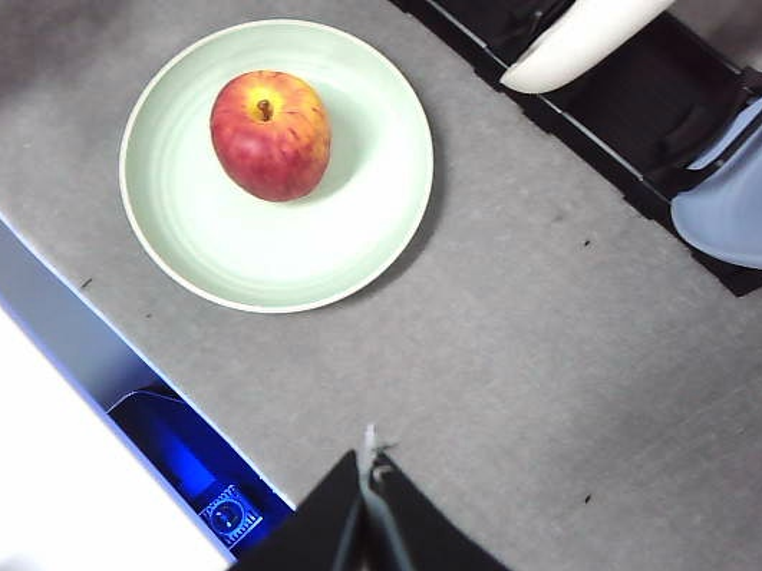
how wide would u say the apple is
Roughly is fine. 7 centimetres.
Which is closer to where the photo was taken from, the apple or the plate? The apple.
